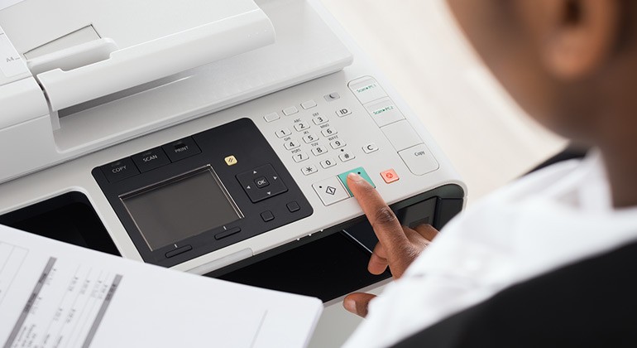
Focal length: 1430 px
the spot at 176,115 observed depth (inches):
48.5
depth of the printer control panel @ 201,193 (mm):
1207
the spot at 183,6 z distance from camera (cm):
122.9
